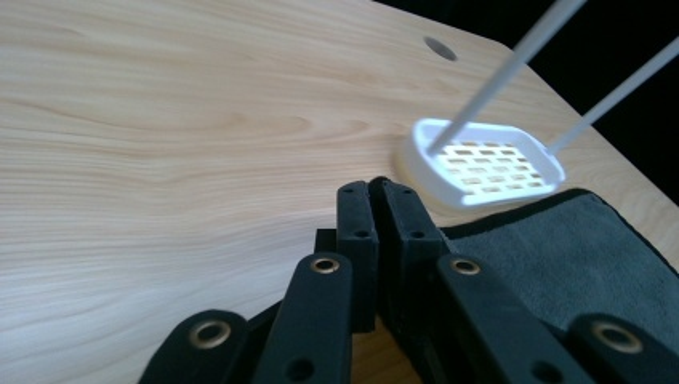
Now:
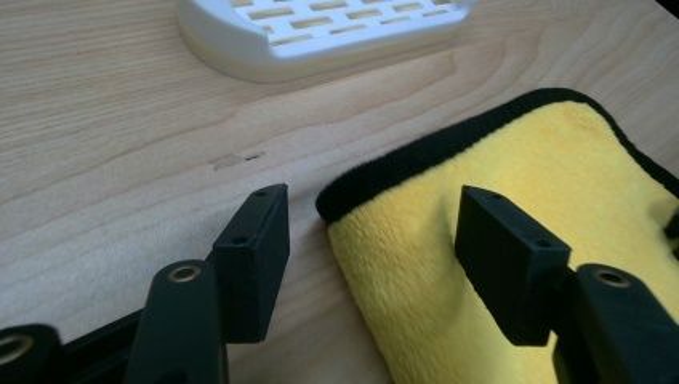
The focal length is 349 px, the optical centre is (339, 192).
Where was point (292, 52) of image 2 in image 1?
[470, 202]
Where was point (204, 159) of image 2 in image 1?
hidden
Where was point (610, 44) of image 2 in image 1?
[639, 220]
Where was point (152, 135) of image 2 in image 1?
hidden
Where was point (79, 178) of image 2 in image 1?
hidden
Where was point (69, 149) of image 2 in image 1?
hidden
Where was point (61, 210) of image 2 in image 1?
hidden
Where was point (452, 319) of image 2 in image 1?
out of view
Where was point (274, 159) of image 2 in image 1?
hidden
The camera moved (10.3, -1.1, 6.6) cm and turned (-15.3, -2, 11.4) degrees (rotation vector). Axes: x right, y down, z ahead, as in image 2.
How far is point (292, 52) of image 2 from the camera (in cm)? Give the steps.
Same point in image 1: (470, 202)
Lens distortion: small
Corrected for the turn = (470, 202) rotated by (15.3, 2, -11.4) degrees = (479, 78)
Shift in x = 479 - 292 = 187 px
Pixels from centre = 479 - 339 = 140 px
Depth = (focal length × move right - pixels from centre × move ahead) / shift = (349 × 10.3 - 140 × 6.6) / 187 = (3594.7 - 924) / 187 = 2670.7 / 187 = 14.3 cm
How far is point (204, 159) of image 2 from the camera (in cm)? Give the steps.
Same point in image 1: hidden, so can't triangulate
Depth by eye ≈ 12.4 cm
